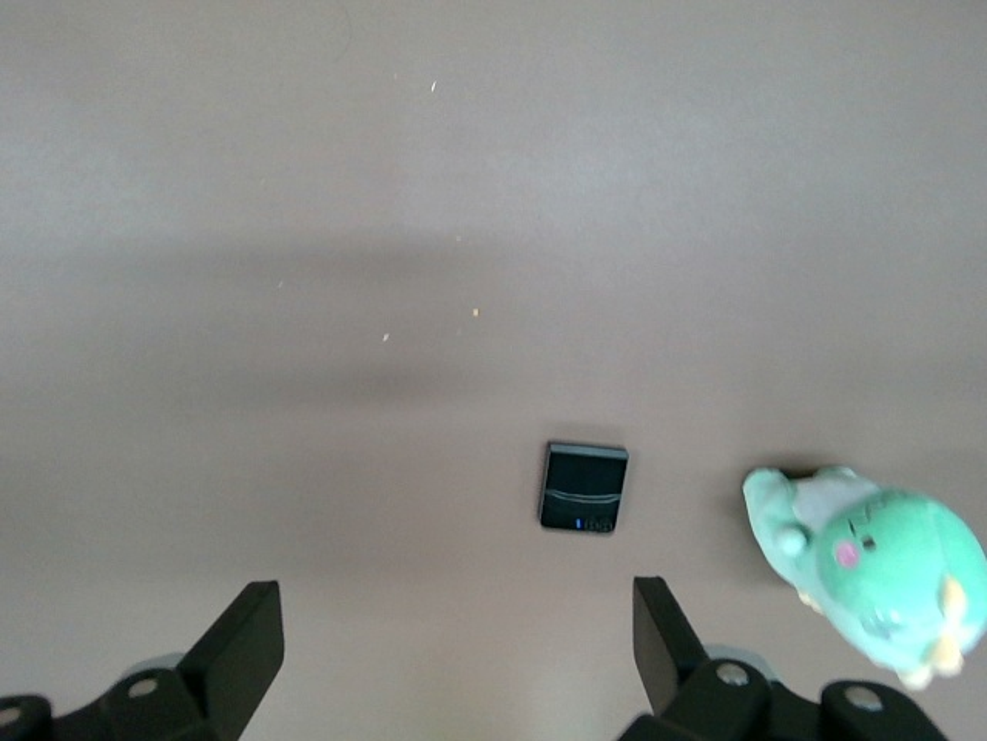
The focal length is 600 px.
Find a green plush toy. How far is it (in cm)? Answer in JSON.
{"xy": [875, 556], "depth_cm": 39.3}
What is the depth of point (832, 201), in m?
0.48
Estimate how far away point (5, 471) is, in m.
0.55
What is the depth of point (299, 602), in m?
0.58
